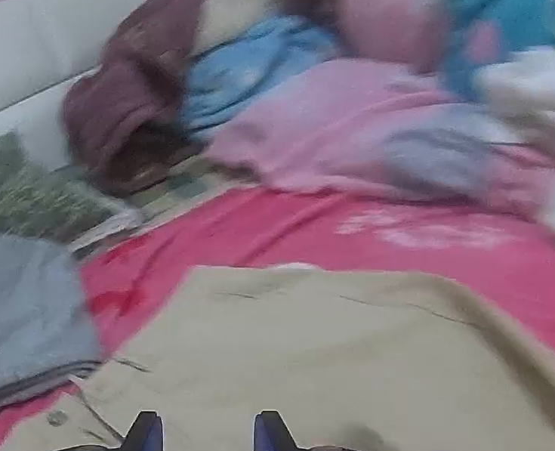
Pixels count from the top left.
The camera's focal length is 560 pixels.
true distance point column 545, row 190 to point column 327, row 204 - 26 cm
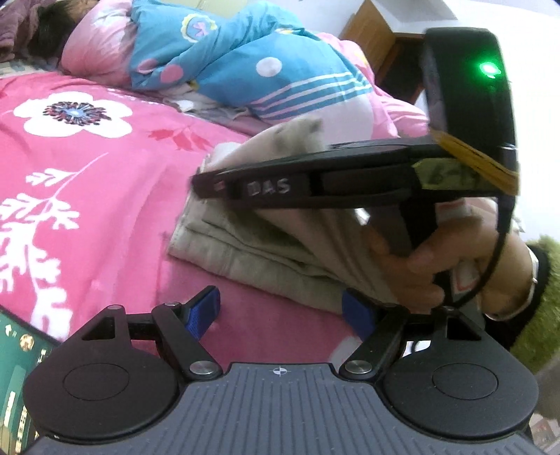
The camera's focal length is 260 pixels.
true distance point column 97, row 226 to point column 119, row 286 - 6 cm
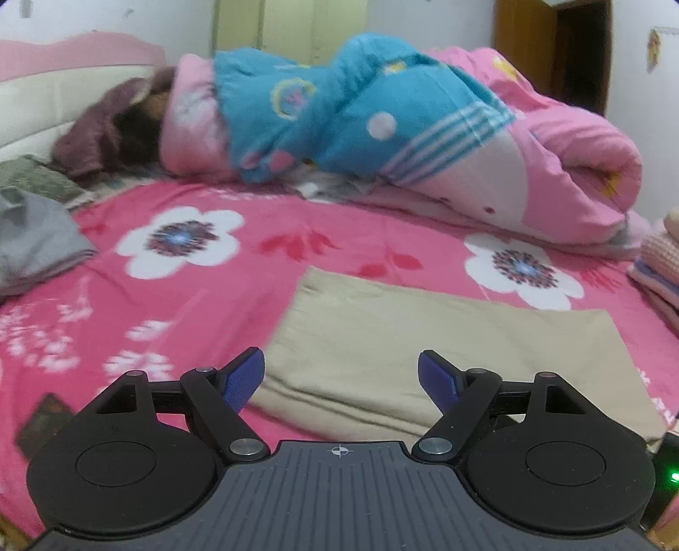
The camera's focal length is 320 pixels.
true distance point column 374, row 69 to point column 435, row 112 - 22 cm
